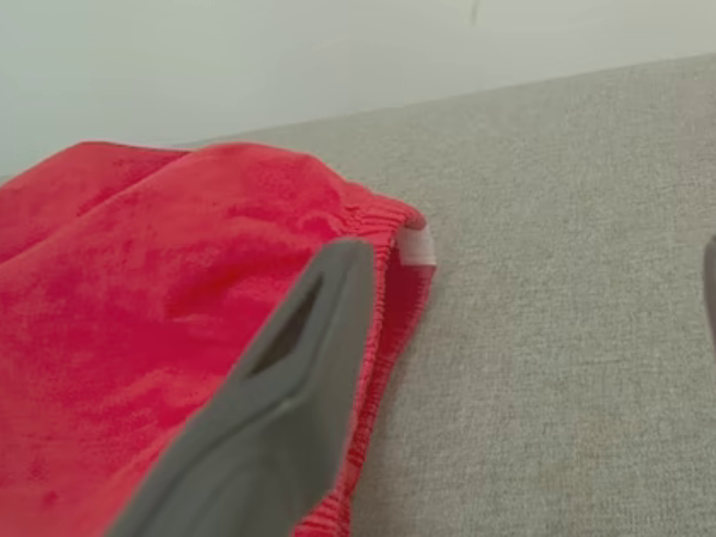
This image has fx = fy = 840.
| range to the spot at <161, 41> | 67 centimetres |
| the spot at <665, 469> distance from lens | 21 centimetres |
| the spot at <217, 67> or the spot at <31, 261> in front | the spot at <31, 261> |
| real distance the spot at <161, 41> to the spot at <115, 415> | 47 centimetres |
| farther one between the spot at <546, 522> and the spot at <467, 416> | the spot at <467, 416> |
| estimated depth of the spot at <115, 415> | 26 centimetres |
